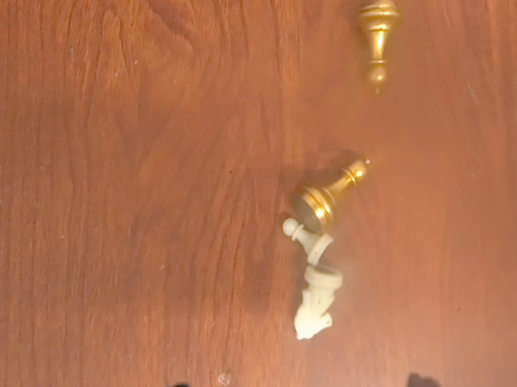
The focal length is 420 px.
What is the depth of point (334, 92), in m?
0.229
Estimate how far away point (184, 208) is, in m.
0.212
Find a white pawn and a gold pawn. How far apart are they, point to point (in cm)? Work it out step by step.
White pawn: at (314, 242), depth: about 20.2 cm
Gold pawn: at (314, 200), depth: about 19.5 cm
Gap in the image plane: about 2.0 cm
Depth gap = 20.2 - 19.5 = 0.7 cm
Total distance = sqrt(gap in the image plane^2 + depth gap^2) = sqrt(2.0^2 + 0.7^2) = 2.1 cm
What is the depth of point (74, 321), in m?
0.199
